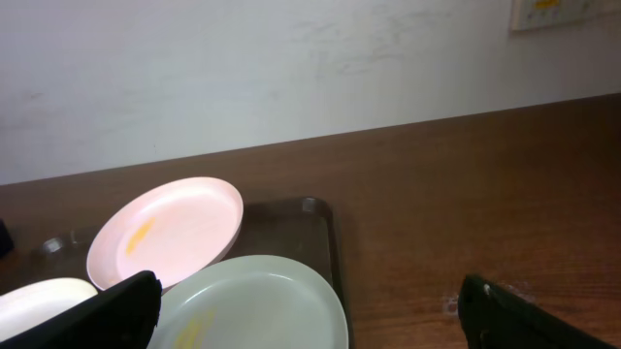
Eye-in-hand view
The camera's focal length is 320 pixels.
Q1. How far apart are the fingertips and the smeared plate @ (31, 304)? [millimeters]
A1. Roughly 392 millimeters.

